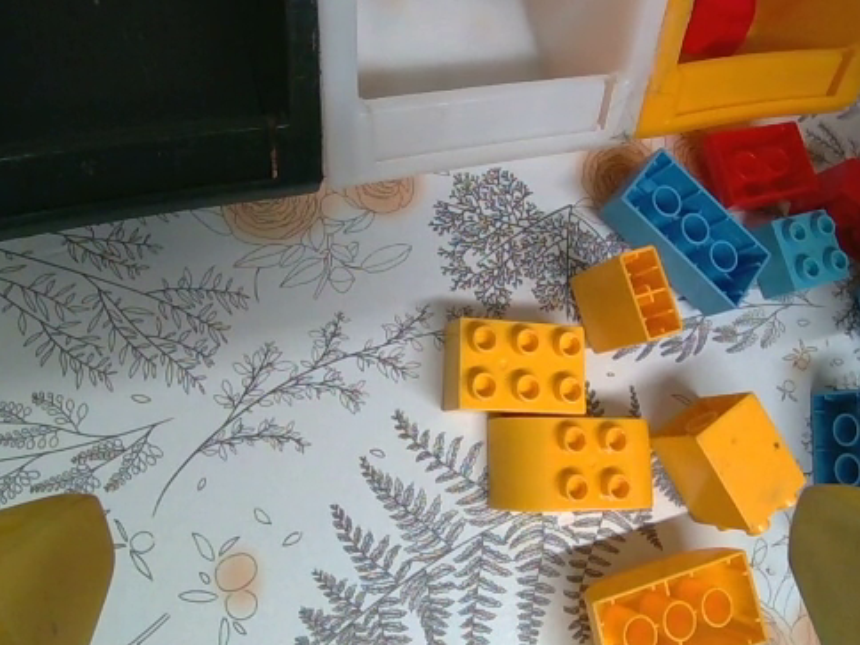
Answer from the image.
(1) Should the black rectangular plastic bin at (79, 171) go left or right if it is to be horizontally centred in this photo?
Solution: right
(2) How do I get the white rectangular plastic bin at (468, 116) to the location of the orange-yellow rectangular plastic bin at (754, 80)? Answer in camera directions: left/right, up/down, forward/back. [centimeters]
Solution: 11.8 to the right, then 2.4 up, then 4.4 forward
